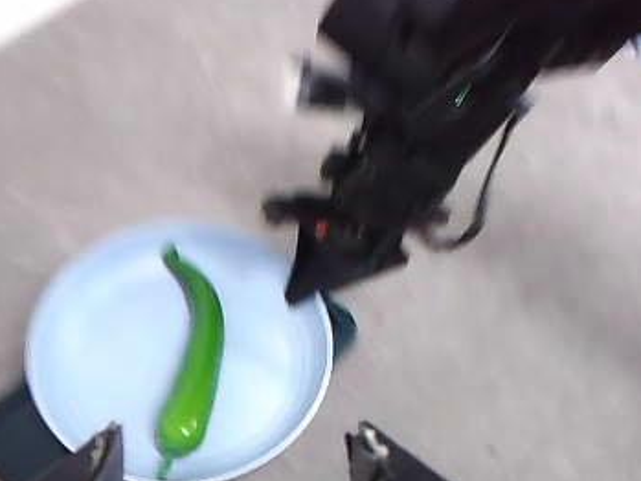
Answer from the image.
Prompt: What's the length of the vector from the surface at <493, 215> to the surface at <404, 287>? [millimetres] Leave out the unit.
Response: 119

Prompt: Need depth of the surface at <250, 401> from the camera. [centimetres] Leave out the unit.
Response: 58.2

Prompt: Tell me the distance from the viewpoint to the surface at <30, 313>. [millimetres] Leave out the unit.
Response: 641

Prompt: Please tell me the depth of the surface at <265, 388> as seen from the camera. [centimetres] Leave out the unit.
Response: 59.1

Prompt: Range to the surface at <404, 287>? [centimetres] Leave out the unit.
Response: 68.5

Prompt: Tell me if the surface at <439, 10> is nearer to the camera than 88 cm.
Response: yes

